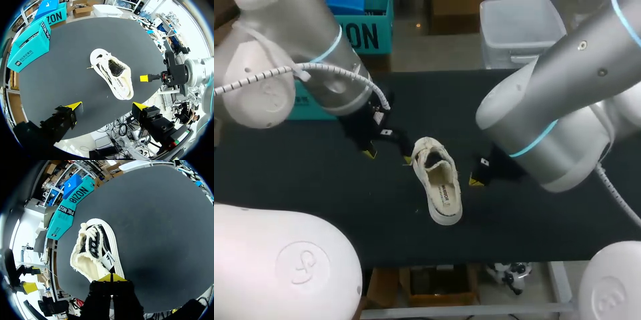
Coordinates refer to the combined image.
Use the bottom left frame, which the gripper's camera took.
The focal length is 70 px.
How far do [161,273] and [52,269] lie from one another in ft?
4.54

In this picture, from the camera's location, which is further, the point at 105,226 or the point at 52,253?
the point at 52,253

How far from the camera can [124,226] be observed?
0.738ft

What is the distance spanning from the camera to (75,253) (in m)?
0.18

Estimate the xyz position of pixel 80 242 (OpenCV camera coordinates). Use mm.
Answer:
(-75, 7, 193)

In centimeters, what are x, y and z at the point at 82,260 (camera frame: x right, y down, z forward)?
(-6.3, 5.2, 17.6)

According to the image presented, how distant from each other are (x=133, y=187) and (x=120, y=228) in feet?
0.70

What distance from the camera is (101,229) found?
0.715 ft

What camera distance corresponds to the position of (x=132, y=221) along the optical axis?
211 millimetres

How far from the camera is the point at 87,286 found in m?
0.25

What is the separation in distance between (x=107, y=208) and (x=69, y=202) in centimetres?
41.0

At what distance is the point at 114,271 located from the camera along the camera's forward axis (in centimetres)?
16.8

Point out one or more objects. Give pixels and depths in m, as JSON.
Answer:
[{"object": "teal shoebox", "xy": [60, 221], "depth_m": 0.403}]

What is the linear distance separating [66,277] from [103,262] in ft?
1.28

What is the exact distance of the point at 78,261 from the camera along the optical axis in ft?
0.55

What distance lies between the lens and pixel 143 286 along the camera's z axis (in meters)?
0.14

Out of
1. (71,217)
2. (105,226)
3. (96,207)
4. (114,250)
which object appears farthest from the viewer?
(71,217)
